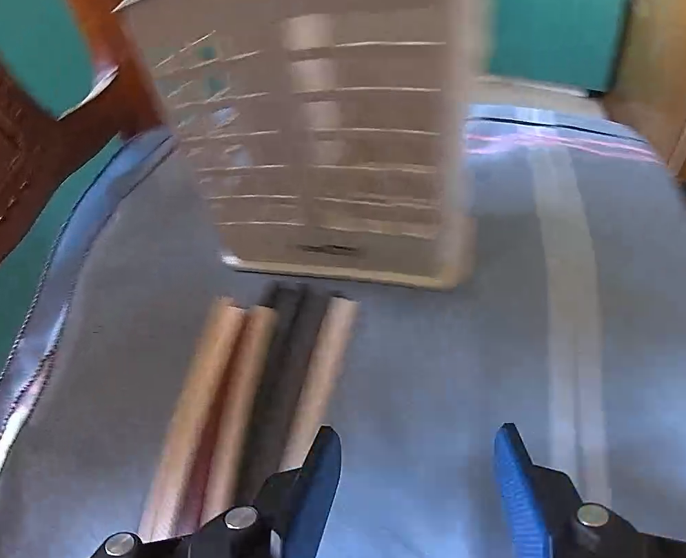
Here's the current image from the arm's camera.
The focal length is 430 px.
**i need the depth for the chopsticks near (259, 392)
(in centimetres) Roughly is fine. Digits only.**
19

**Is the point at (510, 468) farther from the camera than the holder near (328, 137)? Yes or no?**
no

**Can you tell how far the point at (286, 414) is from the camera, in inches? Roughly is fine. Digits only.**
7

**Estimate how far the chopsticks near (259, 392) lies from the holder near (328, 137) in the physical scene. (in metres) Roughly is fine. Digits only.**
0.11

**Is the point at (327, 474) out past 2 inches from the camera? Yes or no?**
yes

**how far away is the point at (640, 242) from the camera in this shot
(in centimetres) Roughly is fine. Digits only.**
20

